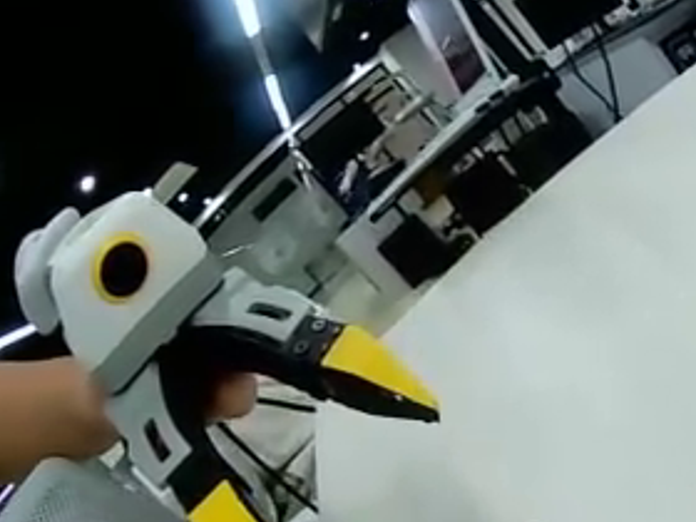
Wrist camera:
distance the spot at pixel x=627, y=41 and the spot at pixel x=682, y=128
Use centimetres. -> 164.8 centimetres.
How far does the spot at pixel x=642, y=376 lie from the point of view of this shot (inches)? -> 7.2 inches.
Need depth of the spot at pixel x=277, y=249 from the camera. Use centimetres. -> 510.4 centimetres.
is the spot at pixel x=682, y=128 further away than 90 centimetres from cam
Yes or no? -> No.
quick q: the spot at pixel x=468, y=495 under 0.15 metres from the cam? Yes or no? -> No.
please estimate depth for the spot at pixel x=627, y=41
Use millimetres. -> 1682 millimetres.
